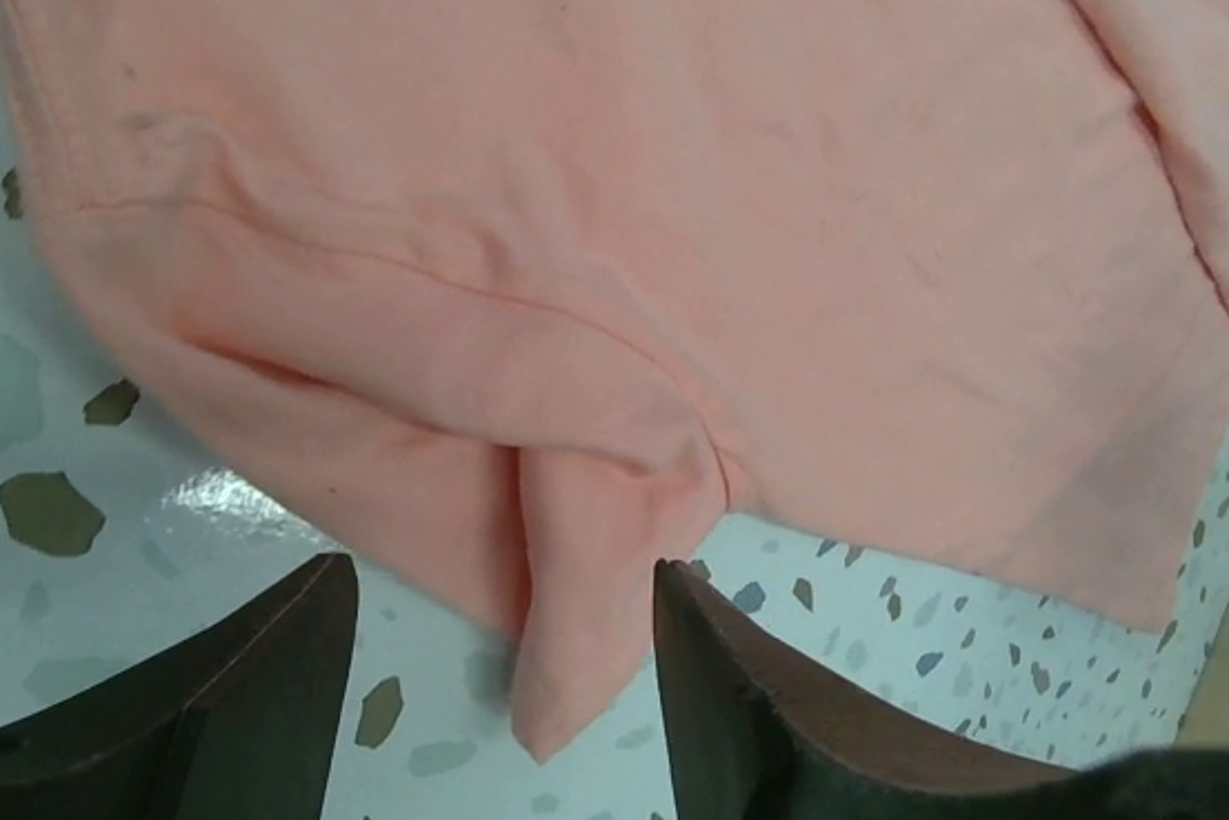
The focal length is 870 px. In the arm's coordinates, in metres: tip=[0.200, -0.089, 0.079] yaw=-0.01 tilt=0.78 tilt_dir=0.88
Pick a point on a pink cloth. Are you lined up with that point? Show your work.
Pink cloth: at (547, 230)
Spot straight below the gripper: (352, 466)
Gap right in the image ≈ 0.052 m
Gap up in the image ≈ 0.055 m
Image right, in the arm's axes = (cos(yaw), sin(yaw)) = (cos(-0.01), sin(-0.01)) = (1.000, -0.010)
Image up, in the arm's axes = (-sin(yaw), cos(yaw)) = (0.010, 1.000)
Move = gap right * image right + gap up * image up = 0.052 * (1.000, -0.010) + 0.055 * (0.010, 1.000) = (0.053, 0.054) m
Goal = tip + move = (0.200, -0.089) + (0.053, 0.054) = (0.253, -0.035) m
Distance to move = sqrt(0.053^2 + 0.054^2) = 0.076 m
Lined up (within 0.02 m)? 0.076 >= 0.02, so no
